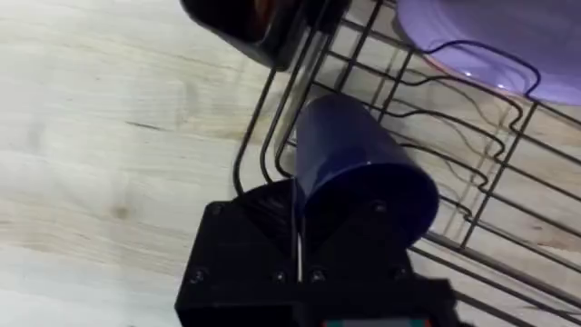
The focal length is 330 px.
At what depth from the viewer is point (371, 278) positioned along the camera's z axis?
0.114 meters

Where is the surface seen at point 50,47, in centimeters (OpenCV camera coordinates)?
(-21.9, -10.0, 29.7)

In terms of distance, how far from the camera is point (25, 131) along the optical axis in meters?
0.304

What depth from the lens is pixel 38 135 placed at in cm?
30.4

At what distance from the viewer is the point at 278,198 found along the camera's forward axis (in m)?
0.164

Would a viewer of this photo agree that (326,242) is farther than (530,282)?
No

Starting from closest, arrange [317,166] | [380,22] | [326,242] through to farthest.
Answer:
[326,242]
[317,166]
[380,22]

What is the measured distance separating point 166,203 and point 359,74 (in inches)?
8.33

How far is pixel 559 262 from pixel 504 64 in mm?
194

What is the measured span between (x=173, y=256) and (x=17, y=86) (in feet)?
0.687

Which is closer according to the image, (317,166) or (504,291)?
(317,166)

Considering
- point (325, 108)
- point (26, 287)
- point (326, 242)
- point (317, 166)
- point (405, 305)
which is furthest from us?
point (26, 287)

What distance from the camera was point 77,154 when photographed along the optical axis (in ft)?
1.002

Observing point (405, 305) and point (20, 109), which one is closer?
point (405, 305)

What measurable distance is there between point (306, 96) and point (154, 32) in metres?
0.146

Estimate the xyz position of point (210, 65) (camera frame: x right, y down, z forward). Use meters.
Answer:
(-0.075, -0.083, 0.296)

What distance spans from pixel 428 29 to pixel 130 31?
253 mm

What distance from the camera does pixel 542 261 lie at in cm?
30.6

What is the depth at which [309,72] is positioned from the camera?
29.5 centimetres

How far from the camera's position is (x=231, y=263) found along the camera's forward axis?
0.124 metres

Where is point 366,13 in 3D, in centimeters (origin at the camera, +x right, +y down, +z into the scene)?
(6.3, -12.7, 28.9)

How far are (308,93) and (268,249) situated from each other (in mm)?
191

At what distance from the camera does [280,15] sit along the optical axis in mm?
169
